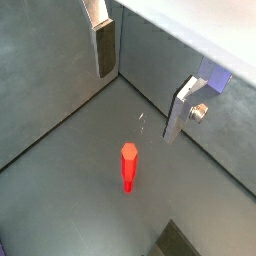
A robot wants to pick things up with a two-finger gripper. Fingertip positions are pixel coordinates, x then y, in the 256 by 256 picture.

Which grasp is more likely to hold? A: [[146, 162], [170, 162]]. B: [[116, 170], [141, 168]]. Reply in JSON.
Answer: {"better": "B", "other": "misses"}

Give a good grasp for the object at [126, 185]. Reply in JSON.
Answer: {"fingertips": [[114, 165], [143, 167]]}

